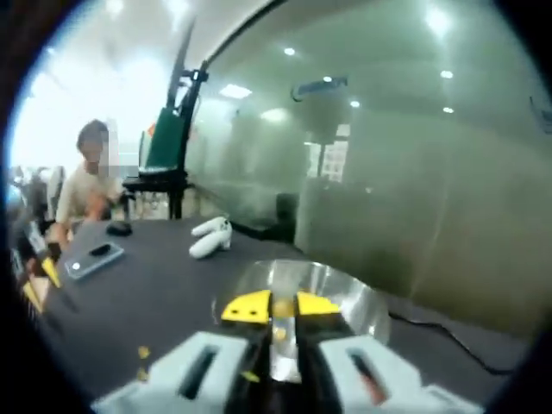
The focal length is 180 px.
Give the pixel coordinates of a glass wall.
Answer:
[414, 191]

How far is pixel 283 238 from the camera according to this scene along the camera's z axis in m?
0.641

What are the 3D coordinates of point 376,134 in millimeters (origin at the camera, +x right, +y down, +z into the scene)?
(228, -183, 378)

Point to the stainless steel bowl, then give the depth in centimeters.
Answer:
(324,281), 24.5 centimeters

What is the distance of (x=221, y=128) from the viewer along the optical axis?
107.1cm

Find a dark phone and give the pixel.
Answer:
(94, 257)

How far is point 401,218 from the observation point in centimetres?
34.7

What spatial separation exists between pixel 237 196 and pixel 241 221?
0.278 meters

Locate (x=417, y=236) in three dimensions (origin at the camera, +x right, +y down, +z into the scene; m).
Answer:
(0.292, 0.063, 0.315)

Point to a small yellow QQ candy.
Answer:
[282,307]

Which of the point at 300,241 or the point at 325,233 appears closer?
the point at 325,233

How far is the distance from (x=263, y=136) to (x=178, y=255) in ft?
1.873

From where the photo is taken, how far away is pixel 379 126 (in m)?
0.368

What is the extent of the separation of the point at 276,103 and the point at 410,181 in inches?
22.82

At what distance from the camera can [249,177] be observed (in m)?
0.814

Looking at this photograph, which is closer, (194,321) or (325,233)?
(194,321)

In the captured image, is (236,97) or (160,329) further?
(236,97)

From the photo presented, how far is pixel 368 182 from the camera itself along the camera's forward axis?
0.410 meters

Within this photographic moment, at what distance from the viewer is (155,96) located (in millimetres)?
2532

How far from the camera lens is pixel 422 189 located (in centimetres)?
30.5

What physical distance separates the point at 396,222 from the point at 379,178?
4.33 inches
